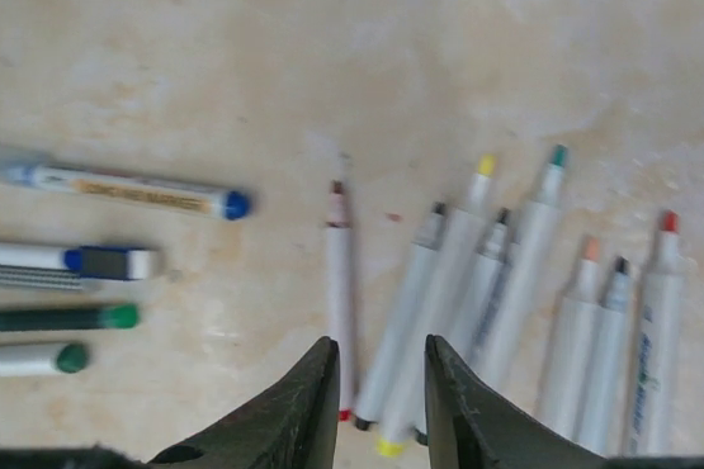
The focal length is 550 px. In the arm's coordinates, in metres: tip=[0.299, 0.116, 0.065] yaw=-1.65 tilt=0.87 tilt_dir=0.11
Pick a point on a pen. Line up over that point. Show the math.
Pen: at (372, 396)
Spot straight below the gripper: (413, 329)
Error right in the image ~ -0.015 m
Error up in the image ~ -0.024 m
Image right, in the arm's axes = (cos(yaw), sin(yaw)) = (cos(-1.65), sin(-1.65)) = (-0.079, -0.997)
Image up, in the arm's axes = (-sin(yaw), cos(yaw)) = (0.997, -0.079)
Move = error right * image right + error up * image up = -0.015 * (-0.079, -0.997) + (-0.024) * (0.997, -0.079) = (-0.023, 0.017) m
New position = tip + move = (0.299, 0.116) + (-0.023, 0.017) = (0.276, 0.133) m
Length of the move = sqrt((-0.023)**2 + 0.017**2) = 0.029 m
Lined up already (within 0.02 m)? 0.029 >= 0.02, so no
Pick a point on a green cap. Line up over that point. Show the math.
Green cap: at (74, 359)
Spot straight below the gripper: (413, 329)
Error right in the image ~ -0.143 m
Error up in the image ~ -0.017 m
Image right, in the arm's axes = (cos(yaw), sin(yaw)) = (cos(-1.65), sin(-1.65)) = (-0.079, -0.997)
Image up, in the arm's axes = (-sin(yaw), cos(yaw)) = (0.997, -0.079)
Move = error right * image right + error up * image up = -0.143 * (-0.079, -0.997) + (-0.017) * (0.997, -0.079) = (-0.006, 0.144) m
New position = tip + move = (0.299, 0.116) + (-0.006, 0.144) = (0.293, 0.260) m
Length of the move = sqrt((-0.006)**2 + 0.144**2) = 0.144 m
Lined up already (within 0.02 m)? 0.144 >= 0.02, so no
